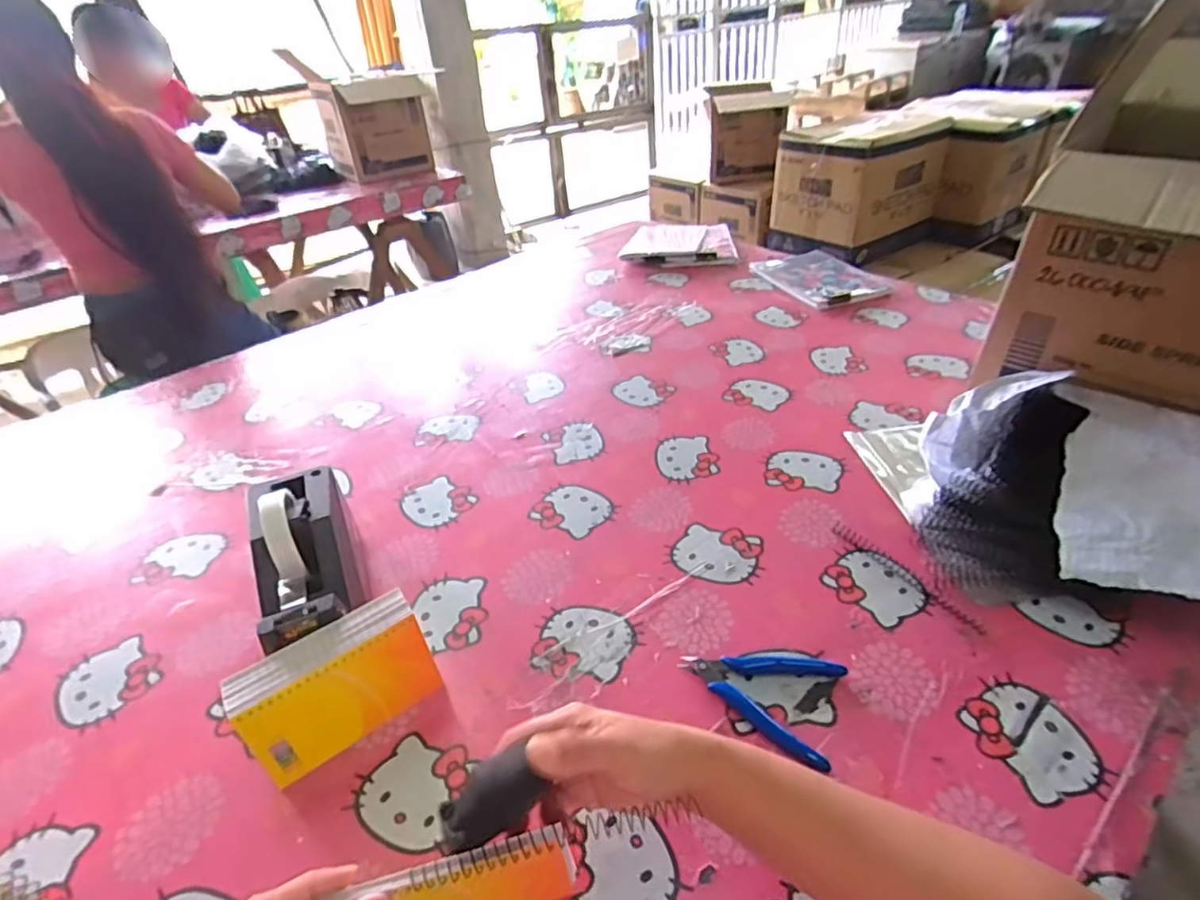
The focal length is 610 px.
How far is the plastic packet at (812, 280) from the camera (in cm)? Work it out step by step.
Edge pixels: (750, 266), (891, 290)
True size ≈ 26.6 cm
Size in pixels = √((891 - 750)² + (290 - 266)²) = 143 px
Depth = focal length · true size / size in pixels = 610 · 26.6 / 143 = 113.5 cm
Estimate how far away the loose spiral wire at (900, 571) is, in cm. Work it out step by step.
Edge pixels: (834, 524), (982, 635)
True size ≈ 16.9 cm
Size in pixels = √((982 - 834)² + (635 - 524)²) = 185 px
Depth = focal length · true size / size in pixels = 610 · 16.9 / 185 = 55.7 cm
